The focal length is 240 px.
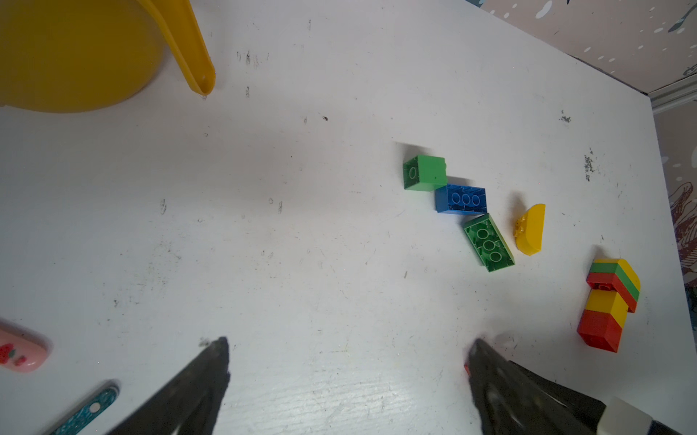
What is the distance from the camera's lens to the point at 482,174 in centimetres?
35.3

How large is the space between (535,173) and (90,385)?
0.566 meters

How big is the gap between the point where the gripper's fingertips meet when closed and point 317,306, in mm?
156

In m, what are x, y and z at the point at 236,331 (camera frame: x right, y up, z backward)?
(-0.097, -0.099, -0.217)

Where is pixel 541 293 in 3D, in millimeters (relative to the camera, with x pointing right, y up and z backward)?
(284, -111, -357)

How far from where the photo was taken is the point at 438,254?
0.305 meters

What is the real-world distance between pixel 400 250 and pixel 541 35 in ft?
1.728

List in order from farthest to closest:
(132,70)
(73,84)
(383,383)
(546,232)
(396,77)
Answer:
(546,232), (396,77), (383,383), (132,70), (73,84)

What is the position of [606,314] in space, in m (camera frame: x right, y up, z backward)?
(0.381, -0.141, -0.358)

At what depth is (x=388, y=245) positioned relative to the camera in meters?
0.283

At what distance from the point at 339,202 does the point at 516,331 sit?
0.293 metres

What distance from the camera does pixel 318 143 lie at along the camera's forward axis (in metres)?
0.272

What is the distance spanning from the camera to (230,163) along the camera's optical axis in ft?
0.777

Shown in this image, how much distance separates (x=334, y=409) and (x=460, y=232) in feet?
0.787

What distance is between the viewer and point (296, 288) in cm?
24.0

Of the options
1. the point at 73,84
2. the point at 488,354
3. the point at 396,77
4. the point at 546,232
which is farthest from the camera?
the point at 546,232

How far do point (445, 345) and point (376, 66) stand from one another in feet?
1.094

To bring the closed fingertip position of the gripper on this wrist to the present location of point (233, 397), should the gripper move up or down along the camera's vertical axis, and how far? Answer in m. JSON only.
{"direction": "down", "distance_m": 0.098}

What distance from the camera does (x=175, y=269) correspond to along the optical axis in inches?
8.20

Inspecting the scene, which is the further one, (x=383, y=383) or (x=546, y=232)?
(x=546, y=232)

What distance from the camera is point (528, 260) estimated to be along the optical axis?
1.175ft

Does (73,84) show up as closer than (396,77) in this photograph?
Yes

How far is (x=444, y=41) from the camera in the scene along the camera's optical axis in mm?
368

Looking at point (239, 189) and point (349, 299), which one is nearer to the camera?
point (239, 189)

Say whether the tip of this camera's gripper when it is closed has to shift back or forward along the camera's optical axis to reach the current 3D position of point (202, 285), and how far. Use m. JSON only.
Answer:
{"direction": "forward", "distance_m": 0.118}

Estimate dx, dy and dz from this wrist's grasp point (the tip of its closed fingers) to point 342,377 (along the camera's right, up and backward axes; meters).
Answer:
(-0.004, -0.103, -0.147)

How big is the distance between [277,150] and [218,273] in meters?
0.125
